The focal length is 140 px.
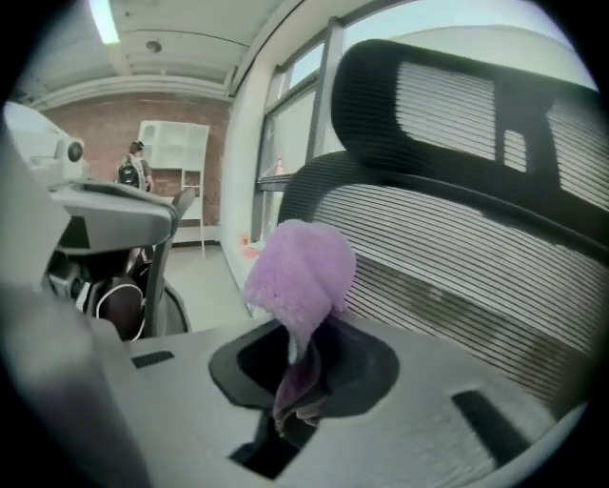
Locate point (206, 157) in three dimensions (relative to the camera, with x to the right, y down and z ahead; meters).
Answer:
(-1.638, -1.330, 1.862)

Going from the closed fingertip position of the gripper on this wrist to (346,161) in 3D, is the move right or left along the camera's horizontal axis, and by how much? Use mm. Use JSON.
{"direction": "right", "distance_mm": 53}

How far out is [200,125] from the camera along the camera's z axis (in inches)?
58.26

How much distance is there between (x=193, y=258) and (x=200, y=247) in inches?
17.23

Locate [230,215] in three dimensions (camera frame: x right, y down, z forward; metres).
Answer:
(-0.859, -0.268, 1.497)

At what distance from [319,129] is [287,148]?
594 mm

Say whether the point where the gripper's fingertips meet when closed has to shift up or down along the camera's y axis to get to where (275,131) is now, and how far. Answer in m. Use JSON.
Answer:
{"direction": "up", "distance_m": 1.236}

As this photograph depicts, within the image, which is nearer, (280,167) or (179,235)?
(280,167)

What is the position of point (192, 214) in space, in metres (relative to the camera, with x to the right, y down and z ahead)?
(-1.791, -0.388, 1.889)

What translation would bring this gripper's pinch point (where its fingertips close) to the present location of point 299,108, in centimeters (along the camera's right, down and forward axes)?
(-5.9, -119.2, 87.9)

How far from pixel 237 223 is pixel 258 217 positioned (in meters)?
0.25

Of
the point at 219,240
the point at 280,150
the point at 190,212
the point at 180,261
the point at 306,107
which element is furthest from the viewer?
the point at 219,240

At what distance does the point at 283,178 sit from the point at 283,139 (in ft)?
1.80

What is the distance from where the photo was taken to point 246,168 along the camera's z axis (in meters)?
1.39

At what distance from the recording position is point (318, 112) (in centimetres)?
66.9

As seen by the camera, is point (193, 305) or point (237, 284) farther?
point (237, 284)

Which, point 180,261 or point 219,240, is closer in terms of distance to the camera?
point 180,261

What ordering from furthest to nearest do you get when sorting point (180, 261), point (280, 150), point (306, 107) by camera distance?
point (180, 261), point (280, 150), point (306, 107)

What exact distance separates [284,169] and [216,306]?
1380 mm

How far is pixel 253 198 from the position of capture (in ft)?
5.03

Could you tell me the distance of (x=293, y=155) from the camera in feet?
3.73

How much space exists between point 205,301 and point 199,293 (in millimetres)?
148

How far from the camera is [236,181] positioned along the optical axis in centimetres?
136.9

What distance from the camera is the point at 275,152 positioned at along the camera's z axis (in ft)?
4.54

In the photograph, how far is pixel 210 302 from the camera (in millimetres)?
1063

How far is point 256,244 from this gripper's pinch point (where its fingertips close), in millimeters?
1629

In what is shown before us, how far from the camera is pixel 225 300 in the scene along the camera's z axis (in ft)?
3.70
